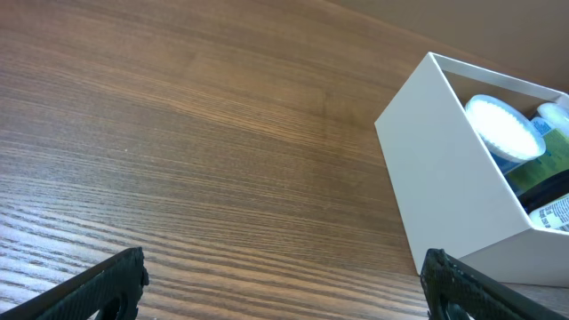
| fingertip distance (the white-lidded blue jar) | 11.2 in |
